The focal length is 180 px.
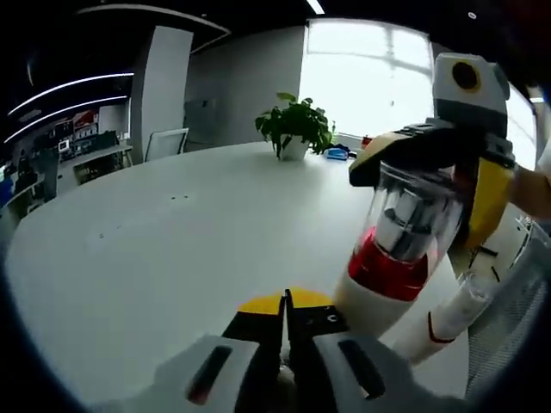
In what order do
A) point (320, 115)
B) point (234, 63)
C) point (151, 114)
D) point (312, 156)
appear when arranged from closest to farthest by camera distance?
point (320, 115), point (312, 156), point (151, 114), point (234, 63)

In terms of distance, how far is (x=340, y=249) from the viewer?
27.2cm

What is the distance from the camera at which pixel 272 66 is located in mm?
2073

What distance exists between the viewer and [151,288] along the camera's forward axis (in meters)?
0.161

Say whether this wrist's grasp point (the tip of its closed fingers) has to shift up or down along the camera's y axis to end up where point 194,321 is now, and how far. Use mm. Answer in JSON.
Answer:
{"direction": "down", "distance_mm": 65}

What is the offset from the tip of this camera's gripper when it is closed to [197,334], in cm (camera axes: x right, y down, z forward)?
(-7.5, 7.1, 0.4)

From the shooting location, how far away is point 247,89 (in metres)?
2.348

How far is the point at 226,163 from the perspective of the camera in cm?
72.1

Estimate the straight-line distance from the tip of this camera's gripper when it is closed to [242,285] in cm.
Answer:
9.3

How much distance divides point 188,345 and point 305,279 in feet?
0.513

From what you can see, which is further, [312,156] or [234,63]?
[234,63]

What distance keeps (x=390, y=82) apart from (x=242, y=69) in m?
2.178

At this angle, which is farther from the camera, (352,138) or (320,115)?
(352,138)

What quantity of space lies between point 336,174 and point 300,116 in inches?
12.29

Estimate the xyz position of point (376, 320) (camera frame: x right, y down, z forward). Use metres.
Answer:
(0.046, 0.054, 0.064)

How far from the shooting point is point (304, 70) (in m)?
1.959

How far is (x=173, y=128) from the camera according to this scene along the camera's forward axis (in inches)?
88.03

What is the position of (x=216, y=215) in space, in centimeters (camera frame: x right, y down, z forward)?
(-12.1, 1.8, 33.5)

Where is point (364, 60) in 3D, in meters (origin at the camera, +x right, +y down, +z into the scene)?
(1.082, -1.852, 1.567)

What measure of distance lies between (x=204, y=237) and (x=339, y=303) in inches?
9.40

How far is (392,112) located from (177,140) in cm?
229.3

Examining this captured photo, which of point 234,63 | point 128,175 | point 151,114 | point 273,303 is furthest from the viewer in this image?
point 234,63

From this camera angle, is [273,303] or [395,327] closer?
[273,303]

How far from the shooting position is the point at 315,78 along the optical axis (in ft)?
6.435

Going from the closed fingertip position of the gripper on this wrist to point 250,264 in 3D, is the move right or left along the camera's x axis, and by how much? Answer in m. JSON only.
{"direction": "left", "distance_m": 0.036}

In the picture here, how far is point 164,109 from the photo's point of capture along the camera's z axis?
194.7cm

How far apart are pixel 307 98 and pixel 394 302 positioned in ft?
3.349
